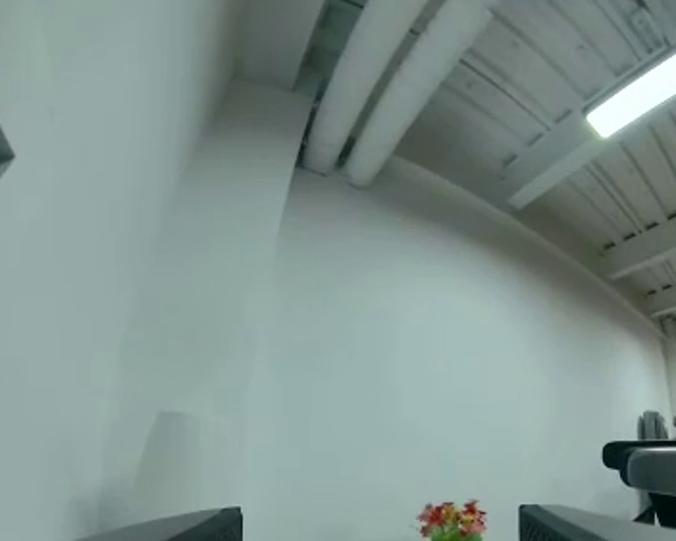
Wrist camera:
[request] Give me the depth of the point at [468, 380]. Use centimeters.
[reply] 130.4
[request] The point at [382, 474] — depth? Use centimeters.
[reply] 95.5
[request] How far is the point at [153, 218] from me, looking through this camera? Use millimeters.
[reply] 863
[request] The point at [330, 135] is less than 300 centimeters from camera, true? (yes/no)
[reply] Yes.
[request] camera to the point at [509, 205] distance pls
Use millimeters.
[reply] 1993
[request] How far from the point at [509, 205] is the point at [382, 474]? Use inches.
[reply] 79.1
